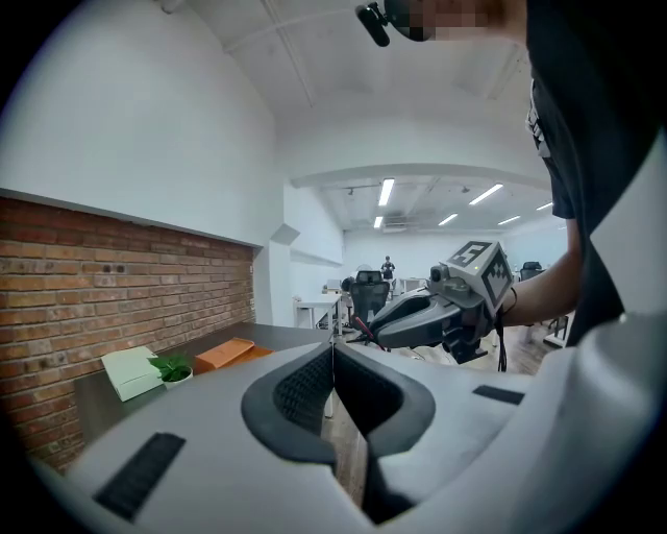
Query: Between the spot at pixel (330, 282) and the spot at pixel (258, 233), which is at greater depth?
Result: The spot at pixel (330, 282).
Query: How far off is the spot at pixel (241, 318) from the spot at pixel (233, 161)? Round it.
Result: 1.3 m.
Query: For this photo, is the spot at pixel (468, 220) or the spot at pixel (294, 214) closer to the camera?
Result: The spot at pixel (294, 214).
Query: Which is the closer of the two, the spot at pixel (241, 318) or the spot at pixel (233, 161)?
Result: The spot at pixel (233, 161).
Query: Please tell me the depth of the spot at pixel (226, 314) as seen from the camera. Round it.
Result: 1.1 m.
